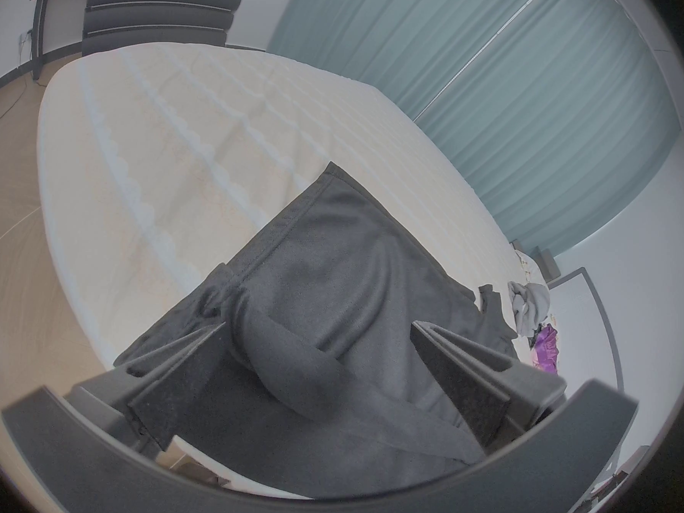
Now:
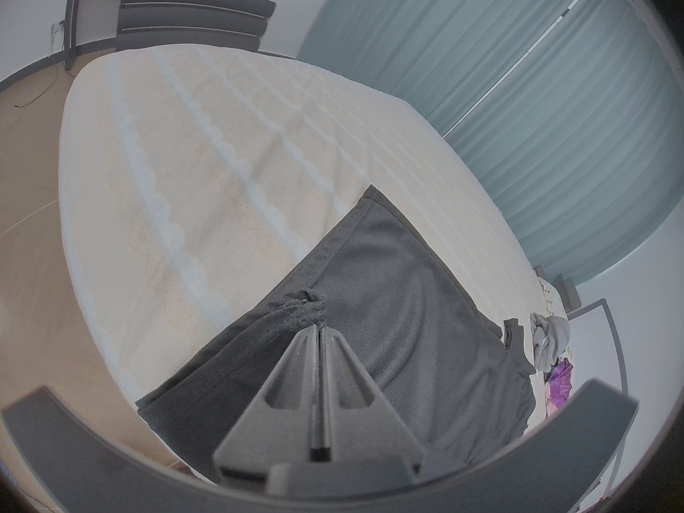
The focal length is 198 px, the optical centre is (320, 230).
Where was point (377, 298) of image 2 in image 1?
[339, 261]
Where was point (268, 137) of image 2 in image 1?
[231, 123]
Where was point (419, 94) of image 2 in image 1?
[387, 80]
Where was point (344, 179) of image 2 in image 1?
[305, 158]
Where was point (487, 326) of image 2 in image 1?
[459, 290]
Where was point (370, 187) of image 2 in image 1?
[330, 164]
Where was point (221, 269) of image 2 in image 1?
[189, 239]
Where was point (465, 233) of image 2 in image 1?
[432, 206]
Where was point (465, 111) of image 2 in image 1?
[434, 94]
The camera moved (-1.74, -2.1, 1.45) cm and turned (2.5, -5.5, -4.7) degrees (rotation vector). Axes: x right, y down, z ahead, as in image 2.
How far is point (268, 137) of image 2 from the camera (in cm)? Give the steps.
Match in image 1: (231, 123)
Lens distortion: too large to triangulate
Depth ≈ 20.8 cm
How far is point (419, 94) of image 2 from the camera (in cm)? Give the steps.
Match in image 1: (387, 80)
Lens distortion: too large to triangulate
Depth ≈ 117.9 cm
